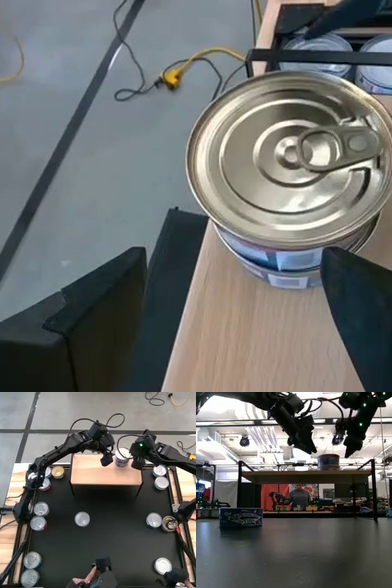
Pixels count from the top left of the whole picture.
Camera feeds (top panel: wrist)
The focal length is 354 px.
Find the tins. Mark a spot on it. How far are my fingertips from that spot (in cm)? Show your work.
Where the fingertips would meet: at (236, 260), depth ≈ 11.0 cm
Tins: at (294, 173), depth ≈ 14.7 cm
Forward = object depth − fingertip depth = 14.7 − 11.0 = 3.7 cm
Right of the fingertips ≈ 2.8 cm
Down from the fingertips ≈ -3.0 cm
Straight-line distance = √(forward² + right² + down²) = √(3.7² + 2.8² + (-3.0)²) = 5.5 cm
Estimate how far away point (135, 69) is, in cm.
180.9
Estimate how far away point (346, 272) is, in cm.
9.0
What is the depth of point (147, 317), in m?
0.694
